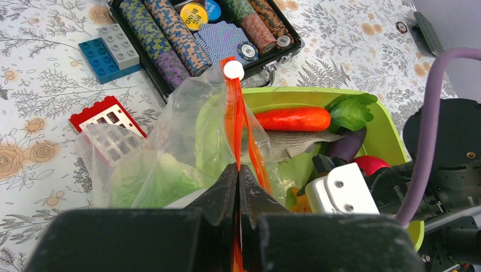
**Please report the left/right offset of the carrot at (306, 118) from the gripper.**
Probably 11.1 centimeters to the right.

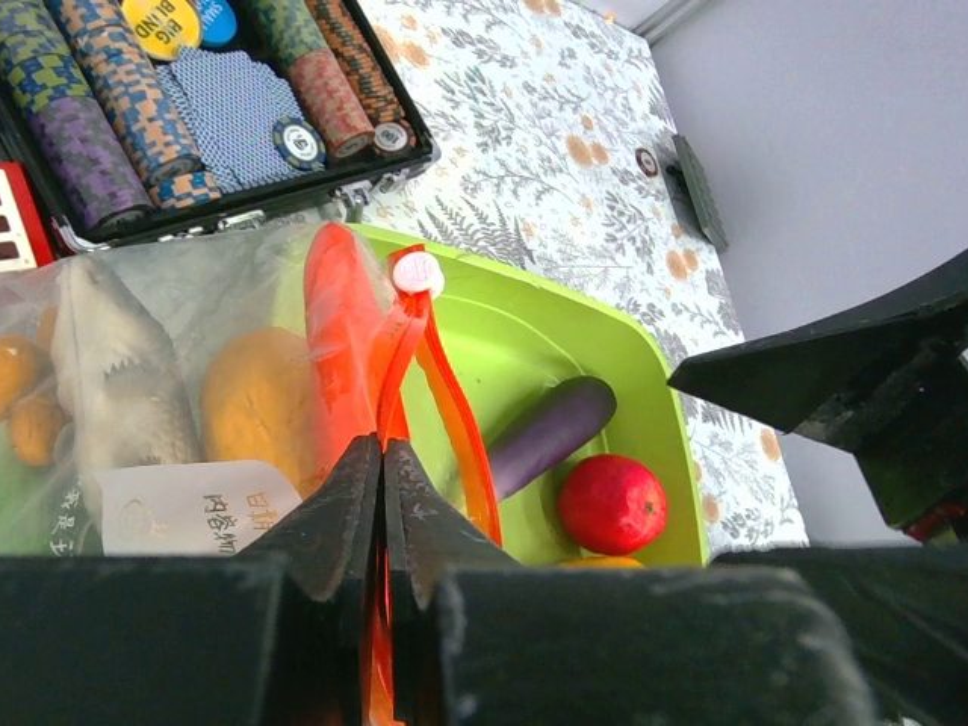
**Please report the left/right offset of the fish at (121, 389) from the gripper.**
Probably 7.9 centimeters to the left.

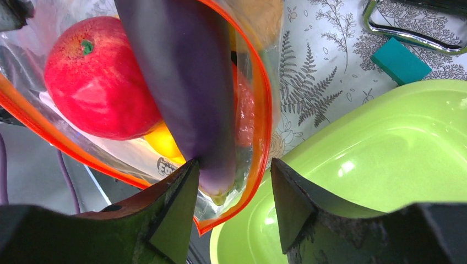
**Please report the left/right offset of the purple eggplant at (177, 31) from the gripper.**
Probably 2.3 centimeters to the left.

